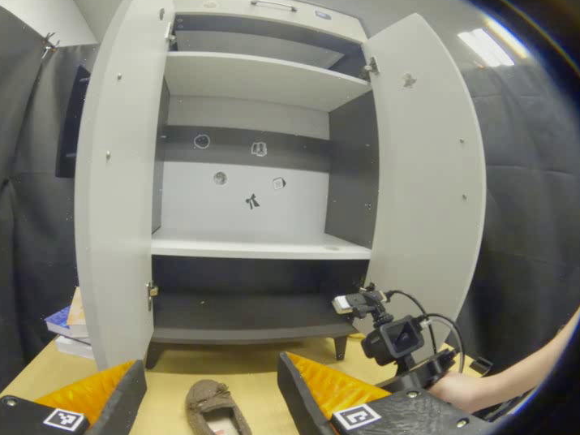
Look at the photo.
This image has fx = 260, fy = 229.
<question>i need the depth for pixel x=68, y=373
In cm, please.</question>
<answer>31.1 centimetres</answer>
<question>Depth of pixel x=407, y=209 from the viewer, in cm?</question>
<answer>47.8 centimetres</answer>
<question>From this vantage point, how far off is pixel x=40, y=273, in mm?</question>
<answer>688 millimetres</answer>
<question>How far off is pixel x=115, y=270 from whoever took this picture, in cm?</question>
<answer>22.7 centimetres</answer>
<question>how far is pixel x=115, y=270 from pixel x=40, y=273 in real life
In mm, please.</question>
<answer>981 millimetres</answer>
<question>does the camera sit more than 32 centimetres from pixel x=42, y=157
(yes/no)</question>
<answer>Yes</answer>
